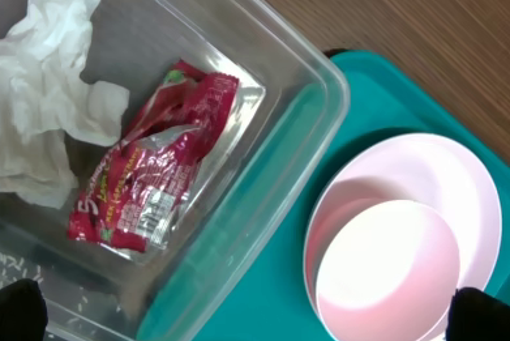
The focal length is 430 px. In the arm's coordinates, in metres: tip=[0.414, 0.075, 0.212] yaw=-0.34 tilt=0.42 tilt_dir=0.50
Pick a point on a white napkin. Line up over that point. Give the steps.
White napkin: at (28, 98)
Spot straight below the gripper: (166, 167)
Offset right in the picture ≈ -0.077 m
Offset up in the picture ≈ 0.041 m
Picture right, in the arm's axes = (cos(yaw), sin(yaw)) = (cos(-0.34), sin(-0.34)) = (0.943, -0.333)
Picture up, in the arm's axes = (-sin(yaw), cos(yaw)) = (0.333, 0.943)
Move = offset right × picture right + offset up × picture up = -0.077 × (0.943, -0.333) + 0.041 × (0.333, 0.943) = (-0.059, 0.064) m
Goal = tip + move = (0.414, 0.075) + (-0.059, 0.064) = (0.355, 0.139) m
Length of the move = √((-0.059)² + 0.064²) = 0.087 m
Lined up to begin with (within 0.02 m)? 0.087 ≥ 0.02, so no
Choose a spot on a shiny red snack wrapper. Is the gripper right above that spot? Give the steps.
Shiny red snack wrapper: at (132, 197)
Spot straight below the gripper: (166, 167)
Offset right in the picture ≈ -0.020 m
Offset up in the picture ≈ -0.018 m
Picture right, in the arm's axes = (cos(yaw), sin(yaw)) = (cos(-0.34), sin(-0.34)) = (0.943, -0.333)
Picture up, in the arm's axes = (-sin(yaw), cos(yaw)) = (0.333, 0.943)
Move = offset right × picture right + offset up × picture up = -0.020 × (0.943, -0.333) + (-0.018) × (0.333, 0.943) = (-0.025, -0.010) m
Goal = tip + move = (0.414, 0.075) + (-0.025, -0.010) = (0.389, 0.065) m
Length of the move = √((-0.025)² + (-0.010)²) = 0.027 m
Lined up (within 0.02 m)? 0.027 ≥ 0.02, so no
